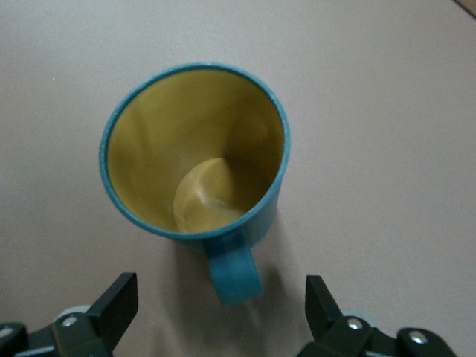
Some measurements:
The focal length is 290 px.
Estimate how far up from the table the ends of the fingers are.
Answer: ~2.8 centimeters
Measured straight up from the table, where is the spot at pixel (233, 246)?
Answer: ~8.7 centimeters
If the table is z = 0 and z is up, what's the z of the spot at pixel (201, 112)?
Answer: ~6.6 centimeters
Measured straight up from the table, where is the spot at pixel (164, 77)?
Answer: ~9.7 centimeters
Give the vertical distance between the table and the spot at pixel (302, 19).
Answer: ~0.0 centimeters
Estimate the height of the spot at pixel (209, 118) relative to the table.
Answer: ~5.9 centimeters
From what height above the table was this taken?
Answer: ~20.2 centimeters
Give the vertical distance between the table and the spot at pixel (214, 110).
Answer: ~6.6 centimeters
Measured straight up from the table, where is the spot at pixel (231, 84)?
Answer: ~8.9 centimeters
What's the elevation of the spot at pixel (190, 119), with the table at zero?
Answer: ~6.2 centimeters
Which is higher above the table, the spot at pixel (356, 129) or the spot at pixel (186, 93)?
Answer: the spot at pixel (186, 93)
